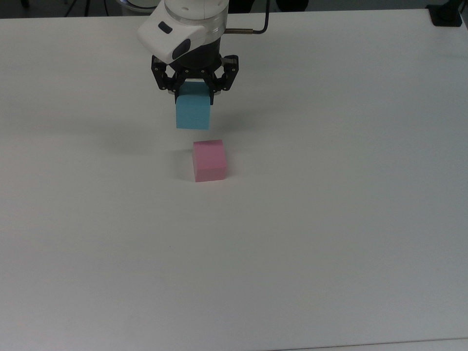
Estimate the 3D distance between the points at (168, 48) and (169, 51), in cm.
0.4
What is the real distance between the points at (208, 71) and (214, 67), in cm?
1.2
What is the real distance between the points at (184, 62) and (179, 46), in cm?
7.7
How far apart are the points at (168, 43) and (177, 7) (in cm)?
4.6
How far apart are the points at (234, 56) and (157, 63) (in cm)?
12.4
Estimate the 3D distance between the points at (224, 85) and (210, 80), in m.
0.030
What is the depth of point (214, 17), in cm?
56.8
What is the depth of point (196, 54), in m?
0.630
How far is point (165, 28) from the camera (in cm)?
57.7
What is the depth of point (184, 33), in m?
0.570
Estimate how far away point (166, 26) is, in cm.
57.7
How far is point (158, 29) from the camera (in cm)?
57.9
